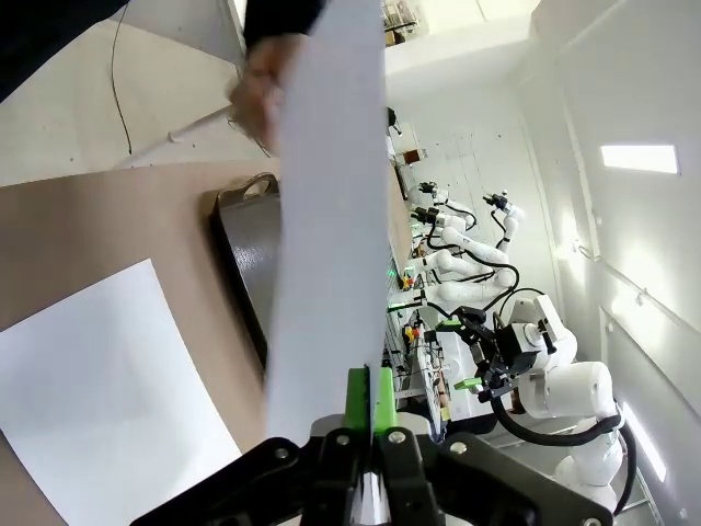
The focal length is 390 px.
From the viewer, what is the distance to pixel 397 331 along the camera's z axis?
2257mm

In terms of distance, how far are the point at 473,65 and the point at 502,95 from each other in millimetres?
747

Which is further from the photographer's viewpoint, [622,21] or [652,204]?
[652,204]

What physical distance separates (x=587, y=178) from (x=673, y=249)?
3.980 feet

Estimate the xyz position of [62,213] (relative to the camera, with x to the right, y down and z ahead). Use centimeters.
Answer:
(-23.4, -5.3, 25.4)

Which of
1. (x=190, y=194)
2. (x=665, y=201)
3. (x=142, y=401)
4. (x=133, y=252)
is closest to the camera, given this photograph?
(x=142, y=401)

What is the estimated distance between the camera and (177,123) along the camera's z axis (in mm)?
1839

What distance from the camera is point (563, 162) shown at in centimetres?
339.3

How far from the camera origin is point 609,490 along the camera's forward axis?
0.724m

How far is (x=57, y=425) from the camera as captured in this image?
0.206 m

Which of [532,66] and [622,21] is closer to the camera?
[622,21]

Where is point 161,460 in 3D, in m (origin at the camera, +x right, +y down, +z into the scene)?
(-0.168, 0.158, 0.292)

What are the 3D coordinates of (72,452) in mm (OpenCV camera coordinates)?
(-200, 122, 211)

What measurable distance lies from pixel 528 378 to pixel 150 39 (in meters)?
2.290

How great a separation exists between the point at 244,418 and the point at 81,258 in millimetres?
262

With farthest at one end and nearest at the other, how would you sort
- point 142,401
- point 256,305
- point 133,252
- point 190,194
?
point 256,305 > point 190,194 > point 133,252 > point 142,401

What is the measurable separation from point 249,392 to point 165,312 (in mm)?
158

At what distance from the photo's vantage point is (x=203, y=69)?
2.170 m

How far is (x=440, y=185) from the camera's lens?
4389 millimetres

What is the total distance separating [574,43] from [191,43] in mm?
2724

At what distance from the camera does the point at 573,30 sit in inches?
87.07

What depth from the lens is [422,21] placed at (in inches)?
126.65

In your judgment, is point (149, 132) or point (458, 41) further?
point (458, 41)
